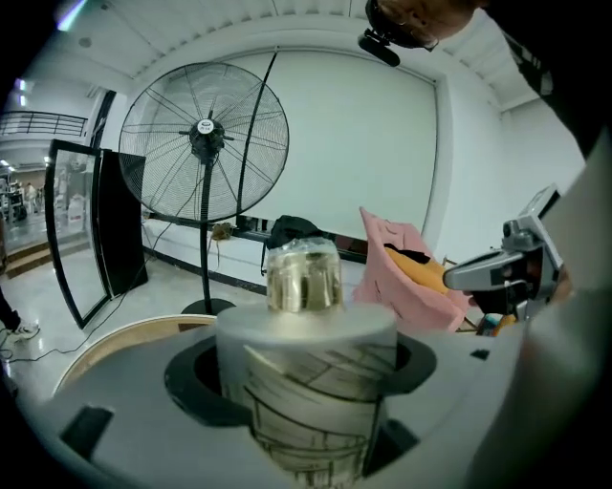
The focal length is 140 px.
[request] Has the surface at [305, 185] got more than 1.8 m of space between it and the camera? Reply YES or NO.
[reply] NO
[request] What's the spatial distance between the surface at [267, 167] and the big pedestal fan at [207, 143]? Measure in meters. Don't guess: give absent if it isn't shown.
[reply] My estimate is 0.295 m.
